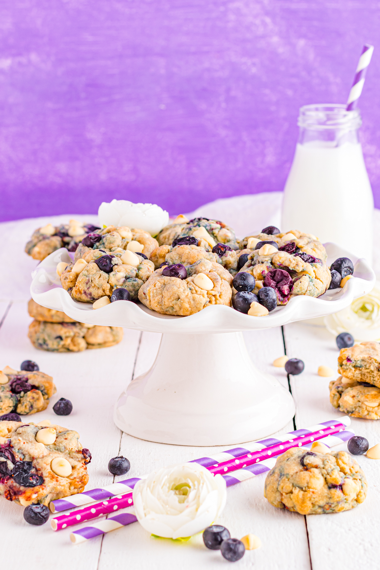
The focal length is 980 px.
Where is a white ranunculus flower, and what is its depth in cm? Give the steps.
Location: (179, 500)
Endpoints: (136, 510), (225, 490)
Apparent size = √((225 - 136)² + (510 - 490)²) = 91 px
Actual size ≈ 4.7 cm
Distance from the camera = focal length × actual size / apparent size = 980 × 4.7 / 91 = 50.6 cm
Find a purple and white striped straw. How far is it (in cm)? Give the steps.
Location: (359, 77)
Endpoints: (350, 110), (369, 44)
Apparent size = √((369 - 350)² + (110 - 44)²) = 69 px
Actual size ≈ 5.4 cm
Distance from the camera = focal length × actual size / apparent size = 980 × 5.4 / 69 = 76.7 cm
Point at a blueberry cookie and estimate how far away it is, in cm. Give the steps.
Location: (315, 483)
Endpoints: (265, 481), (365, 483)
Apparent size = √((365 - 265)² + (483 - 481)²) = 100 px
Actual size ≈ 5.3 cm
Distance from the camera = focal length × actual size / apparent size = 980 × 5.3 / 100 = 51.9 cm
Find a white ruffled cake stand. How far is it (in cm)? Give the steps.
Location: (201, 360)
Endpoints: (33, 297), (366, 292)
Apparent size = √((366 - 33)² + (297 - 292)²) = 333 px
Actual size ≈ 20.6 cm
Distance from the camera = focal length × actual size / apparent size = 980 × 20.6 / 333 = 60.6 cm
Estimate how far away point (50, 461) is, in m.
0.542
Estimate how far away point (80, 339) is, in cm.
74.9
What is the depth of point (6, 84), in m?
1.004
